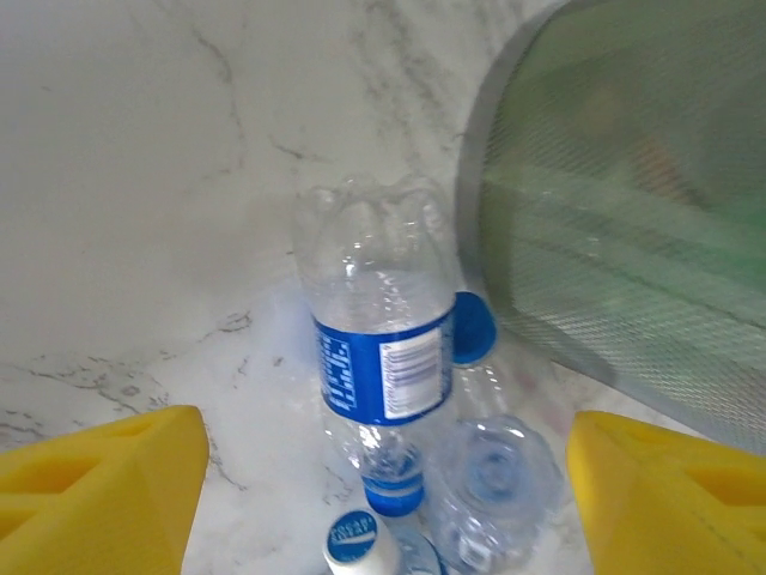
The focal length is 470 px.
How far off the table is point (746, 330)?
It's 0.134 meters up.

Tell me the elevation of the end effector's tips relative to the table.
I'd estimate 0.109 meters.

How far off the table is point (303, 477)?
Its height is 0.000 meters.

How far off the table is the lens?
The camera is at 0.175 meters.

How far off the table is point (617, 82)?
It's 0.074 meters up.

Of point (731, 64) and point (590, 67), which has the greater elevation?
Point (731, 64) is higher.

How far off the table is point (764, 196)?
It's 0.130 meters up.

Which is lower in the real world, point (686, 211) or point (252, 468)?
Point (252, 468) is lower.

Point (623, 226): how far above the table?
It's 0.090 meters up.

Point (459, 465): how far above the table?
Its height is 0.072 meters.

